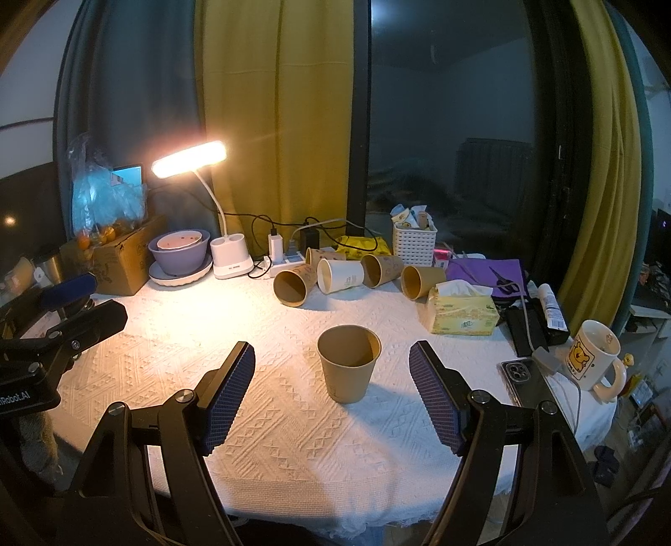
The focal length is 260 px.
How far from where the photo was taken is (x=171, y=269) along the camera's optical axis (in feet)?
1.712

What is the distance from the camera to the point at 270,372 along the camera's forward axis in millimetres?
339

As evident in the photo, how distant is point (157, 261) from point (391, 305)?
0.547m

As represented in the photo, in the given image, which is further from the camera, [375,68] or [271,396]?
[375,68]

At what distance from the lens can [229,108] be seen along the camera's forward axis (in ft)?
1.488

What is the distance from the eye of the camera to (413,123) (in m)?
0.614

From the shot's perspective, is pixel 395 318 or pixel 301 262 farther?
pixel 301 262

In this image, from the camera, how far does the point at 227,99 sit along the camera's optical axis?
1.449 feet

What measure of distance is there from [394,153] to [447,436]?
2.309 feet

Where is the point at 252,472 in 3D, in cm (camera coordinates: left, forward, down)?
(8.4, 20.3, 20.7)

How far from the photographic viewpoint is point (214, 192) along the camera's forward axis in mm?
538

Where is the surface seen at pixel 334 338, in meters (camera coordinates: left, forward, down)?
(-0.002, 0.304, 0.077)

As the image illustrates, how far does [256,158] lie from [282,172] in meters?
0.072

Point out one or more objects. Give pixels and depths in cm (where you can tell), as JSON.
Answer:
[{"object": "white power strip", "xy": [289, 260]}, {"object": "white lattice basket", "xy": [415, 244], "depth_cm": 56.6}, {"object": "black phone", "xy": [522, 377], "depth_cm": 28.1}, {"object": "brown paper cup", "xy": [349, 363]}, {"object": "yellow tissue box", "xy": [461, 314], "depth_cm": 38.1}, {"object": "lit white desk lamp", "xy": [188, 159], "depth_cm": 38.4}]

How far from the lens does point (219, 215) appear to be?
57.5 centimetres

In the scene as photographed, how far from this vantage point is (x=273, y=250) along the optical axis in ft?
1.934

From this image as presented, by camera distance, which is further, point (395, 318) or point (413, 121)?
point (413, 121)

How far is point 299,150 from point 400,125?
30.1 centimetres
